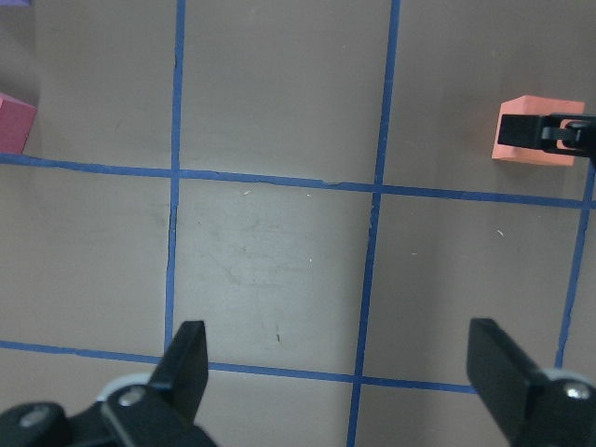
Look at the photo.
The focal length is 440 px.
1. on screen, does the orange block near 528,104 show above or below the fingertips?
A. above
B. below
A
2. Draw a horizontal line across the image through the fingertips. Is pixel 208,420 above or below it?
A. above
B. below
B
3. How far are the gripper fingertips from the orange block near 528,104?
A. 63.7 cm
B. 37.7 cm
B
